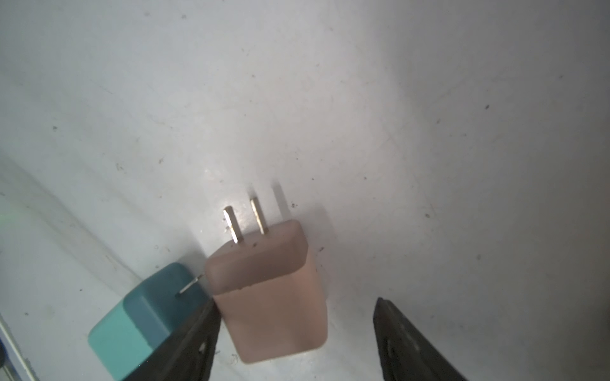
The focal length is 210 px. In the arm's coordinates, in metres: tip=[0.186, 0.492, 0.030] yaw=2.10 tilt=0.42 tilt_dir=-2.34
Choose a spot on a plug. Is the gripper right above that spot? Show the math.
Plug: pixel (265, 286)
Where the gripper would land: (298, 312)
Offset right in the picture ≈ -0.012 m
Offset up in the picture ≈ 0.017 m
Picture right, in the arm's axes = (cos(yaw), sin(yaw)) = (cos(2.10), sin(2.10)) = (-0.505, 0.863)
Picture up, in the arm's axes = (-sin(yaw), cos(yaw)) = (-0.863, -0.505)
Move = offset right × picture right + offset up × picture up = -0.012 × (-0.505, 0.863) + 0.017 × (-0.863, -0.505) = (-0.009, -0.019) m
Target = tip + move = (0.186, 0.492) + (-0.009, -0.019) = (0.177, 0.473) m
Distance to move = √((-0.009)² + (-0.019)²) = 0.021 m
Lined up (within 0.02 m)? 0.021 ≥ 0.02, so no
